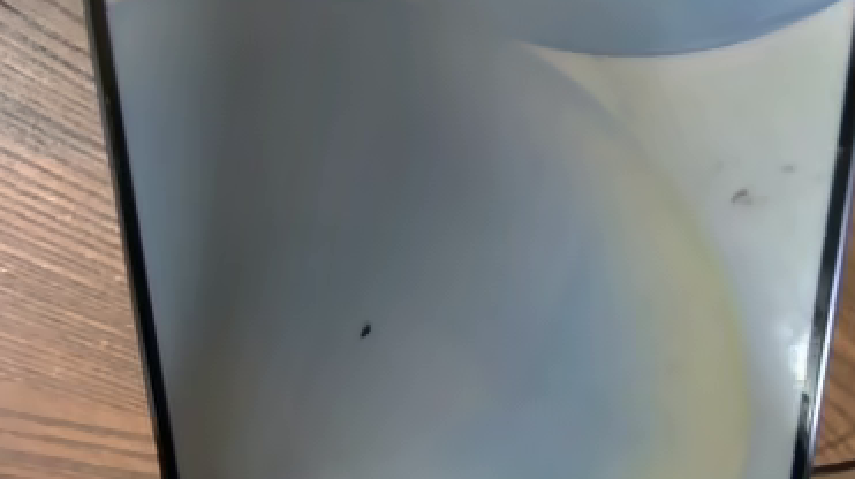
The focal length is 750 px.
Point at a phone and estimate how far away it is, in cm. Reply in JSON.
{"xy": [485, 79], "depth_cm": 7.2}
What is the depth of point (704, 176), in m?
0.074
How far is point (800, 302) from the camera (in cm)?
7.9
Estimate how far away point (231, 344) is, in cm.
7.9
